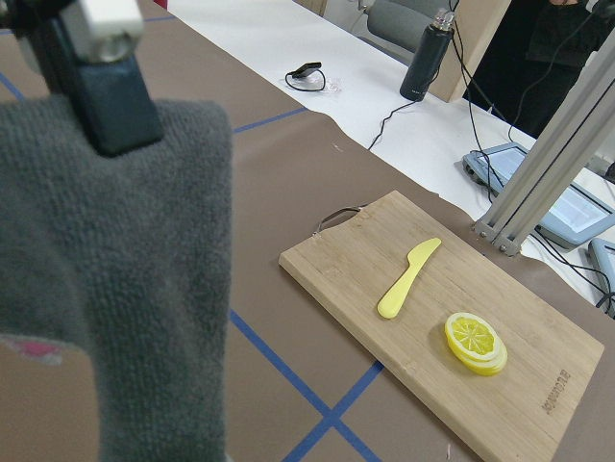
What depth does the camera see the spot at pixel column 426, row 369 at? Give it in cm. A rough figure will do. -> Looks like 44cm.
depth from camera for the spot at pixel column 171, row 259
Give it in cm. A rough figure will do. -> 12cm, roughly.
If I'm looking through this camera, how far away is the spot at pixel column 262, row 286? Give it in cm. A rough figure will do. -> It's about 48cm away.
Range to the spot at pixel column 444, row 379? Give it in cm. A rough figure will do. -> 44cm, roughly.
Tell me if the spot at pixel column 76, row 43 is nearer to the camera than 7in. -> Yes
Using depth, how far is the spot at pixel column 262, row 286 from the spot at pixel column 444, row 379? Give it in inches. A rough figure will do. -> approx 8in
